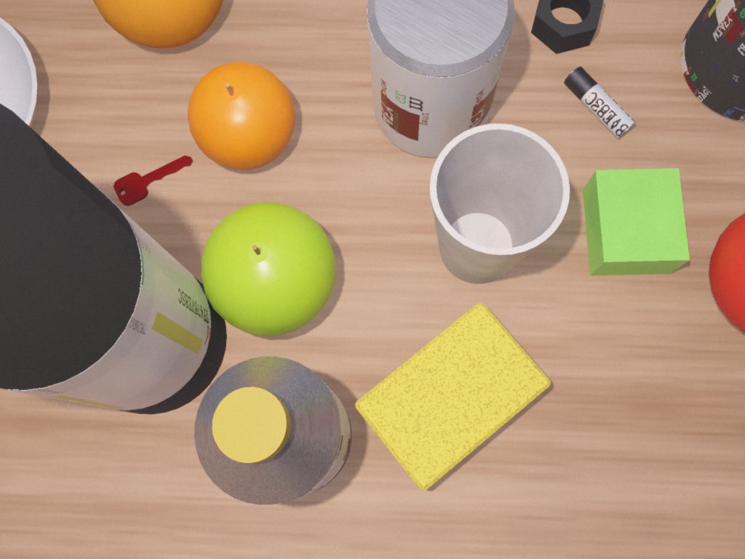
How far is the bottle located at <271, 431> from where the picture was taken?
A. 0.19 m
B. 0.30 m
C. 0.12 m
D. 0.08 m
B
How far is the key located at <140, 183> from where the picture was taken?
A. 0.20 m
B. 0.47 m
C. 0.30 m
B
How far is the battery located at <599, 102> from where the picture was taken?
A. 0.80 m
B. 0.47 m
B
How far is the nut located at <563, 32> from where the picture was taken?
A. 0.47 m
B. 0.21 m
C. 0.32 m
A
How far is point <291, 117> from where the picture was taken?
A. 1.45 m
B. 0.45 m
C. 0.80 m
B
